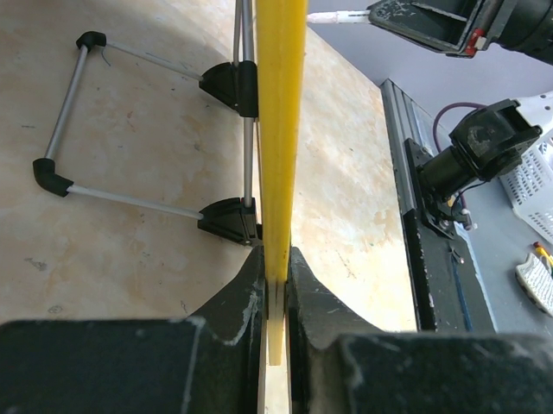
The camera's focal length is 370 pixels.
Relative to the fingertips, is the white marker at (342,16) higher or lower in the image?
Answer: higher
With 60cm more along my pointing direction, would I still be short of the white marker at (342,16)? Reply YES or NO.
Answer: NO
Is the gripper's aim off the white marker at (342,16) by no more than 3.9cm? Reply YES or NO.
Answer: NO
